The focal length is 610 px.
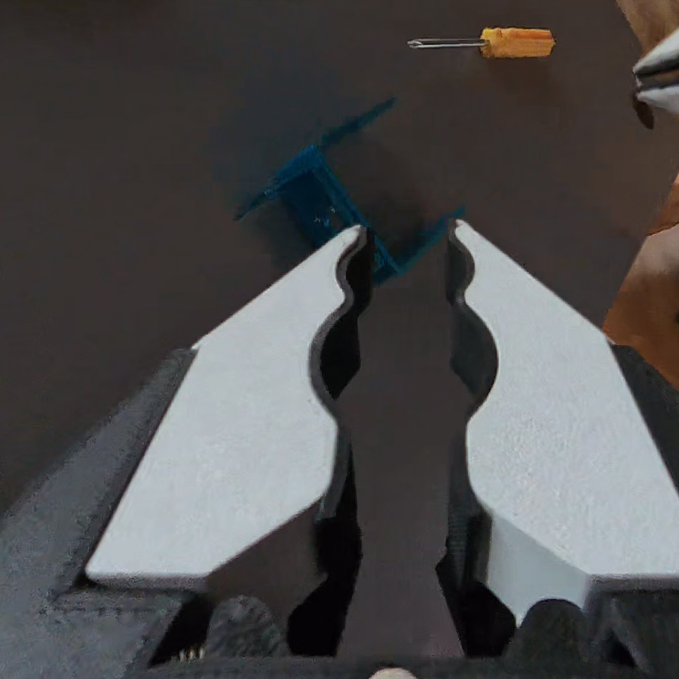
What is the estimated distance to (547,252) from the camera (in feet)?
1.066

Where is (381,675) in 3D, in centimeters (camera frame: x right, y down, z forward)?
(0.4, 2.8, 5.5)

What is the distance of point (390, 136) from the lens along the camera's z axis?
26.9 centimetres

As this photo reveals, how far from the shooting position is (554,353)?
9.1 centimetres

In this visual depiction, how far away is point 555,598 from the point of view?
2.54 inches

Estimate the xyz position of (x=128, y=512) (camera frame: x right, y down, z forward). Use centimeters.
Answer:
(-2.4, 1.9, 7.7)

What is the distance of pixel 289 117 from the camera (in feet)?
0.776

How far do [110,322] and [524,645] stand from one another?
0.492 ft

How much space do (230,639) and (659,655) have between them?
1.60 inches

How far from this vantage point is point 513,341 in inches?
3.70

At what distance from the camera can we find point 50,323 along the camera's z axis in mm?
172

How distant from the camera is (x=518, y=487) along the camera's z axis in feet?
0.239

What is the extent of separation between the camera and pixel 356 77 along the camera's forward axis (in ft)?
0.867

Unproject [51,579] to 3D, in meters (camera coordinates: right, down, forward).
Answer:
(-0.029, 0.024, 0.071)
